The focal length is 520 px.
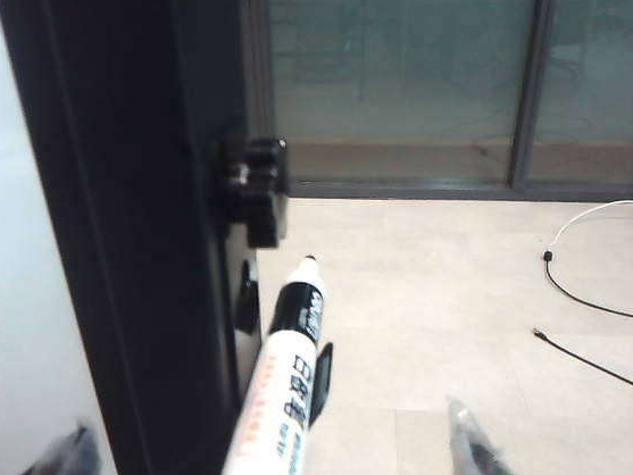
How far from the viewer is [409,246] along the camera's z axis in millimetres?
1826

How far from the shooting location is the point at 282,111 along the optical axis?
2.006 meters

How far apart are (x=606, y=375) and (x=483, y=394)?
323 millimetres

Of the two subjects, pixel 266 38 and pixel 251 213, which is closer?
pixel 251 213

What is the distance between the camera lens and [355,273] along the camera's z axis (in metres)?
1.673

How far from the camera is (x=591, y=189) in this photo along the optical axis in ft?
6.806

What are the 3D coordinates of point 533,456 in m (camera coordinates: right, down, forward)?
(0.447, 0.450, 1.069)

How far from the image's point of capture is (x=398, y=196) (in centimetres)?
212.9

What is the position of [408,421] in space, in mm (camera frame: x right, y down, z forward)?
(205, 408, 1154)

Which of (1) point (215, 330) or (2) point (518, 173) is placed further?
(2) point (518, 173)

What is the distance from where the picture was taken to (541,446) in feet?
3.582

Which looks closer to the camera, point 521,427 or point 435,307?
point 521,427

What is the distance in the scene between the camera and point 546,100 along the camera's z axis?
1.929 metres

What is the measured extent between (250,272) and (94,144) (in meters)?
0.047

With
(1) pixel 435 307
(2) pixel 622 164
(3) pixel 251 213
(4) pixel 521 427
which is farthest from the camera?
(2) pixel 622 164

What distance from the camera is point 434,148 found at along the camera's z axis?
2.048 meters

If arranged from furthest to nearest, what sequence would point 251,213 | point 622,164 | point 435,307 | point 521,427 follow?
point 622,164
point 435,307
point 521,427
point 251,213

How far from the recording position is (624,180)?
2063 millimetres

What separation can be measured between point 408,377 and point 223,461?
1.212 metres

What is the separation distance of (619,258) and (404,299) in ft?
2.625

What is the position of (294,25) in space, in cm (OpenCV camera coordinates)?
(-7.7, -75.9, 184.9)

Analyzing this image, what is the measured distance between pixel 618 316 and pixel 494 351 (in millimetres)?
424

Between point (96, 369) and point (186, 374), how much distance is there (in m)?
0.028
